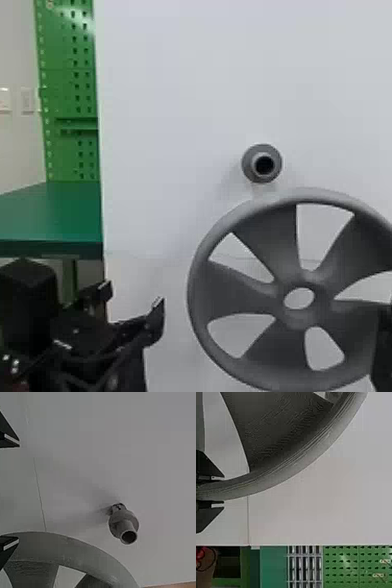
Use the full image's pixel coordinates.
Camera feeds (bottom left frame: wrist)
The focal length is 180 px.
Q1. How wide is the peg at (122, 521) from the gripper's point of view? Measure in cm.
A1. The peg at (122, 521) is approximately 6.7 centimeters in width.

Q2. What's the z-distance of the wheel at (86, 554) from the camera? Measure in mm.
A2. The wheel at (86, 554) lies at roughly 193 millimeters from the camera.

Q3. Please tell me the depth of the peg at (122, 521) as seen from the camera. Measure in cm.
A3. In this image, the depth of the peg at (122, 521) is roughly 37.7 centimeters.

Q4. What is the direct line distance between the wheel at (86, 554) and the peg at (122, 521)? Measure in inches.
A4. A straight line from the wheel at (86, 554) to the peg at (122, 521) would be 7.7 inches long.

